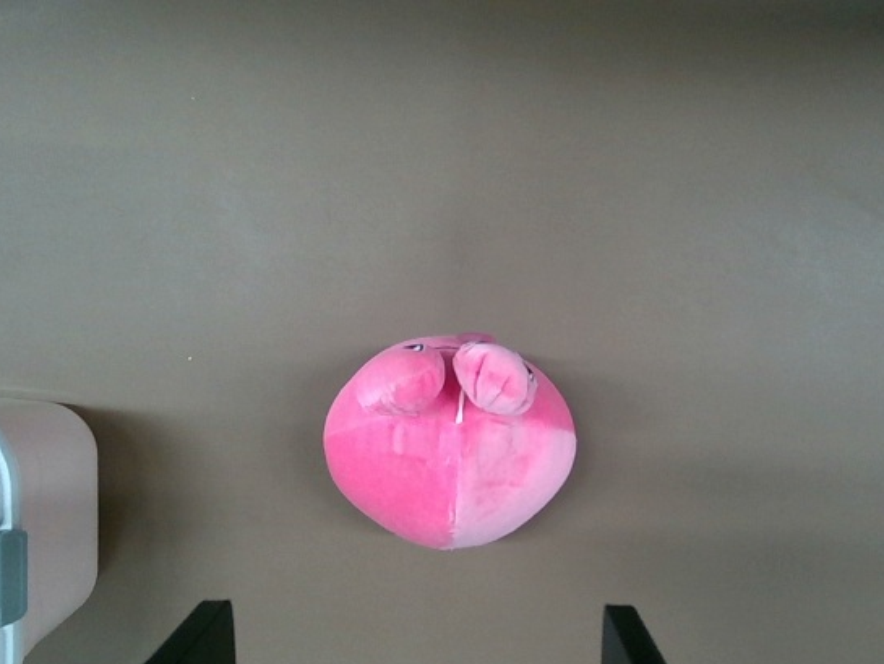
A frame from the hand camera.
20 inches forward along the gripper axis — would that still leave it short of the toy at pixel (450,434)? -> No
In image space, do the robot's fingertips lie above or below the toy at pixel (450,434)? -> Below
